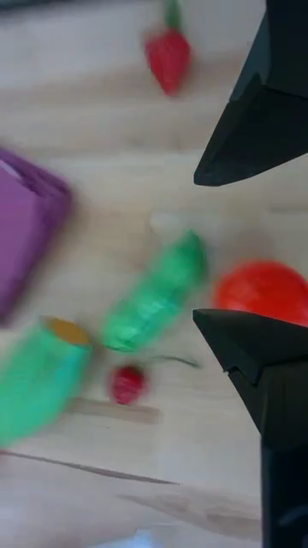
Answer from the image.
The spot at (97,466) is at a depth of 7.2 inches.
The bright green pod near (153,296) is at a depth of 6.5 inches.
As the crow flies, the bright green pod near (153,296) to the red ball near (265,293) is 2.5 inches.
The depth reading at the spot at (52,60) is 9.4 inches.
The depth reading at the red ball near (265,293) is 5.5 inches.
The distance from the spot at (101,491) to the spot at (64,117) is 11.0 inches.
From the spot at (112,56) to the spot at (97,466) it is 12.2 inches.
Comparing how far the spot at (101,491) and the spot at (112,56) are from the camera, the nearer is the spot at (101,491).
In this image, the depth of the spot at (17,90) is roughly 9.5 inches.
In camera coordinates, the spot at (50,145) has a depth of 9.0 inches.
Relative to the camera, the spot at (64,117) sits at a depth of 9.0 inches.
